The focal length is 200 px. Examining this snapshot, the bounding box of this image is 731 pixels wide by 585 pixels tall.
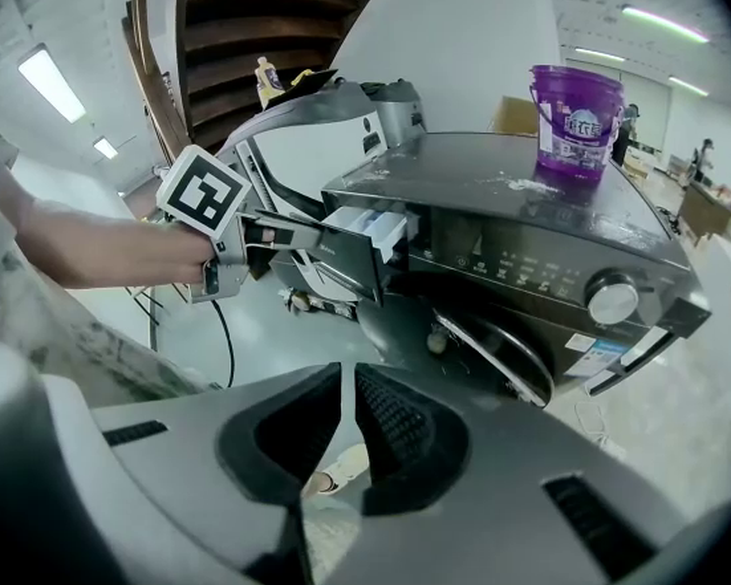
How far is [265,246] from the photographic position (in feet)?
0.71

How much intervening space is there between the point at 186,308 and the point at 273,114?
2181 millimetres

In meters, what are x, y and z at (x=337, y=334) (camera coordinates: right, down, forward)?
(-0.169, 0.263, 1.222)

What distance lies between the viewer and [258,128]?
0.47m

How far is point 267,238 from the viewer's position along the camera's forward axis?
0.693 ft

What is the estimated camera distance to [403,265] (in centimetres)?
36.8

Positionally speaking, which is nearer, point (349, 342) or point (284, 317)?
point (349, 342)

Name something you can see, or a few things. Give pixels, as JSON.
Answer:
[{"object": "purple bucket", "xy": [576, 101]}]

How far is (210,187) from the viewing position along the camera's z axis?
0.442 feet

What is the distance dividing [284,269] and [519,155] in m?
1.09

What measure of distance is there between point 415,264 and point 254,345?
4.398ft

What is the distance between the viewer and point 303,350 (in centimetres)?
120.0

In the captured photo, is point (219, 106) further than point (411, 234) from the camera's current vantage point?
Yes

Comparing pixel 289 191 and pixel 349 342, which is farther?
pixel 349 342

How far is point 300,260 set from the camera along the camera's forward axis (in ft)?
2.97

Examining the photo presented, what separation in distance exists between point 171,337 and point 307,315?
4.858 ft

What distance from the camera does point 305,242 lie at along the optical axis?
0.25 meters

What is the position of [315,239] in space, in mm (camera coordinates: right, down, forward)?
(-69, -73, 263)
